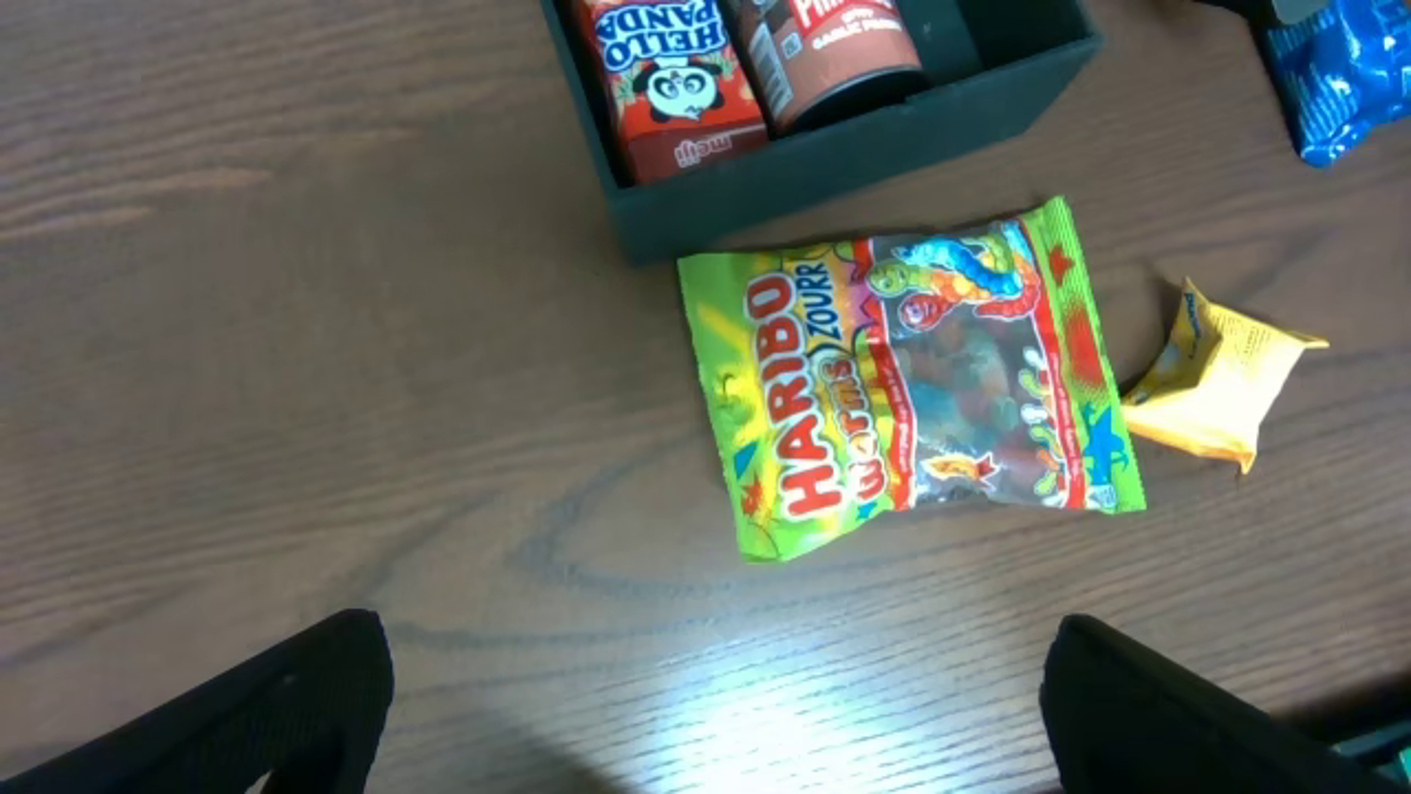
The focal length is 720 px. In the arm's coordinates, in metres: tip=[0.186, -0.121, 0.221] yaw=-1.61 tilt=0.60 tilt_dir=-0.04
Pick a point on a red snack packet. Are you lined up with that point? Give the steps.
Red snack packet: at (688, 117)
Spot straight below the gripper: (706, 544)
Offset right in the image ~ -0.010 m
Offset up in the image ~ 0.177 m
Image right, in the arm's axes = (cos(yaw), sin(yaw)) = (cos(-1.61), sin(-1.61)) = (-0.039, -0.999)
Image up, in the arm's axes = (-sin(yaw), cos(yaw)) = (0.999, -0.039)
Move = offset right * image right + offset up * image up = -0.010 * (-0.039, -0.999) + 0.177 * (0.999, -0.039) = (0.177, 0.003) m
Goal = tip + move = (0.186, -0.121) + (0.177, 0.003) = (0.363, -0.118) m
Distance to move = sqrt(0.177**2 + 0.003**2) = 0.177 m
Lined up (within 0.02 m)? 0.177 >= 0.02, so no
